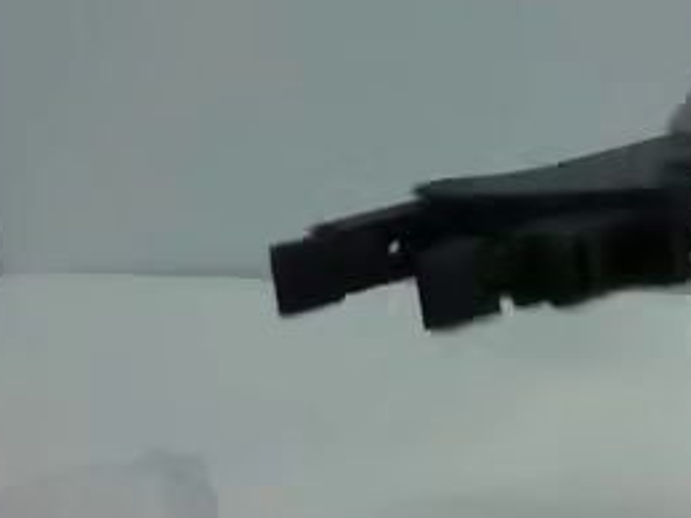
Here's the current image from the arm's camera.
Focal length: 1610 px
Query: Estimate the camera's range to the grain cup @ <99, 500>. Reply in plain English.
Result: The distance from the camera to the grain cup @ <99, 500> comes out to 64.6 cm.
Query: What's the distance between the spot at pixel <243, 290> and the grain cup @ <99, 500>? Reply in plain English.
Result: The direct distance between the spot at pixel <243, 290> and the grain cup @ <99, 500> works out to 23.8 cm.
Query: I'm wondering how far the spot at pixel <192, 288> is from the spot at pixel <540, 357>. Reply in plain English.
Result: The spot at pixel <540, 357> and the spot at pixel <192, 288> sit about 20.3 cm from each other.
Query: Between the spot at pixel <540, 357> and the spot at pixel <168, 479>, which is at greater depth? Reply in plain English.
Result: Of the two, the spot at pixel <540, 357> and the spot at pixel <168, 479>, the farther is the spot at pixel <540, 357>.
